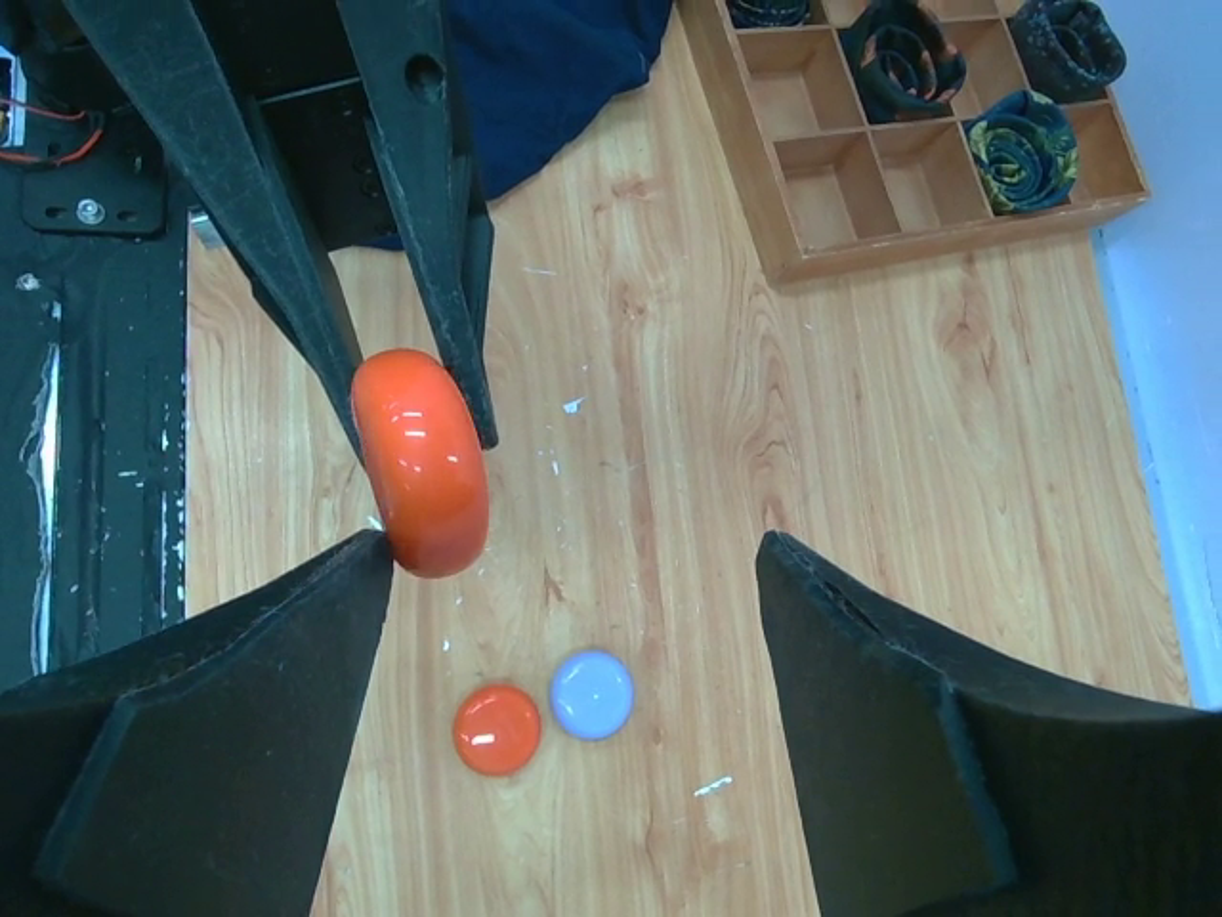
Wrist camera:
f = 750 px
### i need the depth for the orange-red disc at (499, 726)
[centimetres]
Maybe 41.2 cm.

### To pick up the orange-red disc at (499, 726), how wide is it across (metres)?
It measures about 0.049 m.

